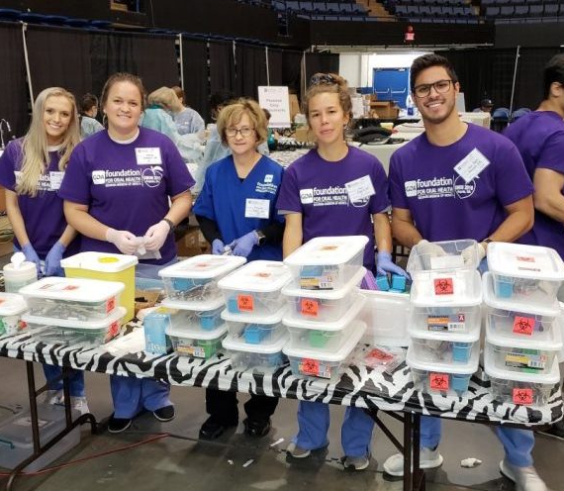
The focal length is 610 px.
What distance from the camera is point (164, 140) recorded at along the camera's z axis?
8.14ft

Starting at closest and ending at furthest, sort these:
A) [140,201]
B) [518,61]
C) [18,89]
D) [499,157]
[499,157]
[140,201]
[18,89]
[518,61]

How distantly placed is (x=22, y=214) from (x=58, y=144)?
35 centimetres

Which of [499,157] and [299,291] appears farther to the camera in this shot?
[499,157]

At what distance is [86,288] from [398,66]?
49.3 feet

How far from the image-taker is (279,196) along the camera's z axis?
226 centimetres

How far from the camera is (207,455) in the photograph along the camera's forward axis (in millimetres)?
2507

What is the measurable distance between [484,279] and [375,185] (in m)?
0.68

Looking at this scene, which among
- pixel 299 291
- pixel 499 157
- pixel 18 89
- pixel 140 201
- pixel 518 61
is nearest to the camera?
pixel 299 291

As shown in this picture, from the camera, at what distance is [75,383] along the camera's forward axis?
2.74 meters

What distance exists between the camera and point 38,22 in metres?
7.08

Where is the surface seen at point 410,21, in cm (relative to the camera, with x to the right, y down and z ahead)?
(294, -515, 1404)

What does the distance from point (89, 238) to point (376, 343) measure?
49.3 inches

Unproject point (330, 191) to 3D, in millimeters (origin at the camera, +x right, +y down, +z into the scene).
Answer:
(176, -194, 2192)

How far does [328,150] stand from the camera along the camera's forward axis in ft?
7.27

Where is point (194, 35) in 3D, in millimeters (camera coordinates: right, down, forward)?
(-1449, -3479, 10017)

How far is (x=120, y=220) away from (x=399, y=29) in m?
12.6

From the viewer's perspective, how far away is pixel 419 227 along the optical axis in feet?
7.15

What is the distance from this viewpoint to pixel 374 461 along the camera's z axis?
7.99ft

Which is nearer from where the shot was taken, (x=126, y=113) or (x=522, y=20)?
(x=126, y=113)

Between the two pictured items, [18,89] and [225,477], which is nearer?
[225,477]

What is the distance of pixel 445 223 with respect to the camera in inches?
82.9

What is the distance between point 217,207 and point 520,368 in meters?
1.31
